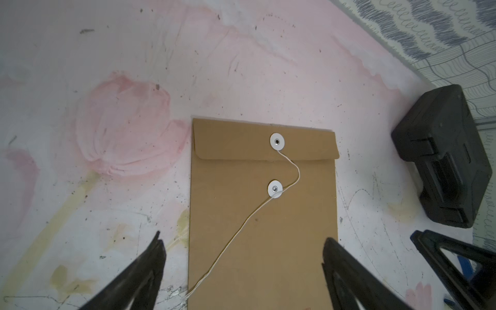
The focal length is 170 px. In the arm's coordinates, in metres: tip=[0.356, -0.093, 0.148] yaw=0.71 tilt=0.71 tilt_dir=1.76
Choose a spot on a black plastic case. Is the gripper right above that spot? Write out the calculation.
Black plastic case: at (443, 156)
Where the gripper would land: (203, 208)
Error right in the image: about 0.426 m
Error up in the image: about 0.069 m
Image right, in the arm's axes = (cos(yaw), sin(yaw)) = (cos(0.71), sin(0.71)) = (0.758, 0.652)
Image up, in the arm's axes = (-sin(yaw), cos(yaw)) = (-0.652, 0.758)
Move = error right * image right + error up * image up = 0.426 * (0.758, 0.652) + 0.069 * (-0.652, 0.758) = (0.278, 0.330) m
Goal = tip + move = (0.356, -0.093) + (0.278, 0.330) = (0.634, 0.237) m
Length of the move = sqrt(0.278^2 + 0.330^2) = 0.431 m
Lined up (within 0.02 m)? 0.431 >= 0.02, so no
